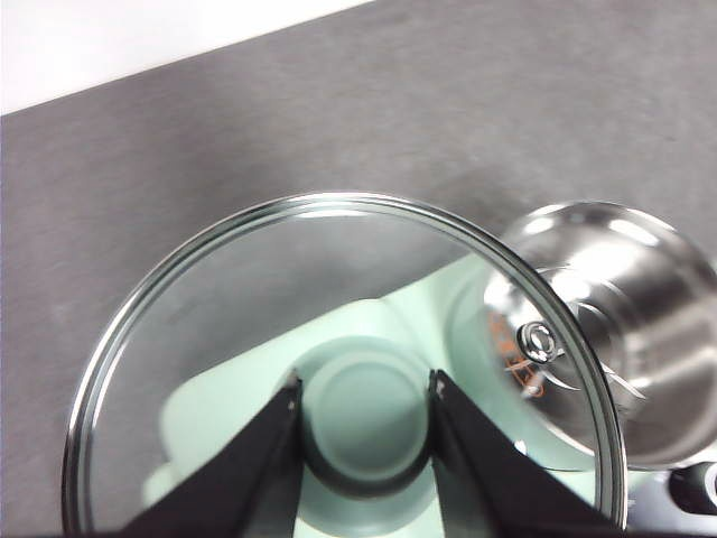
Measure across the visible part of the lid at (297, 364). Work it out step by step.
True span ≈ 15.1 cm
Edge pixels: (90, 364), (596, 364)
Span in pixels = 596 - 90 = 506 px
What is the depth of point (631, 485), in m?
0.342
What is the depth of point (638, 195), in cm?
49.7
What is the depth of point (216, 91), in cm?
49.5
